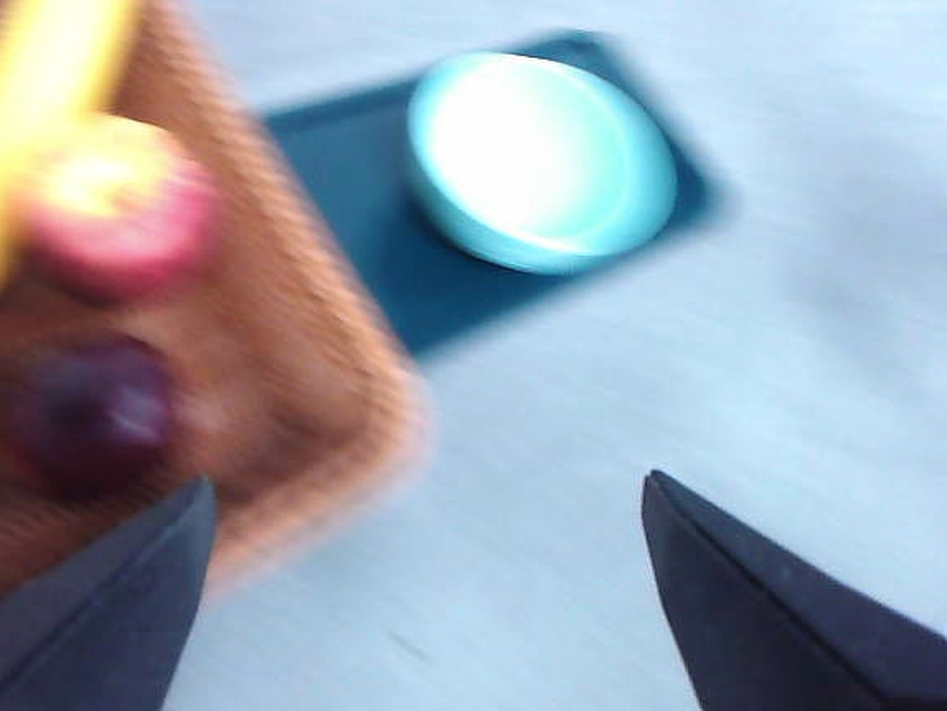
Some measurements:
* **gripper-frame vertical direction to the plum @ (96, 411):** down
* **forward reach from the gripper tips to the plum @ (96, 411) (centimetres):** 11
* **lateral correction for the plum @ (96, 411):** left
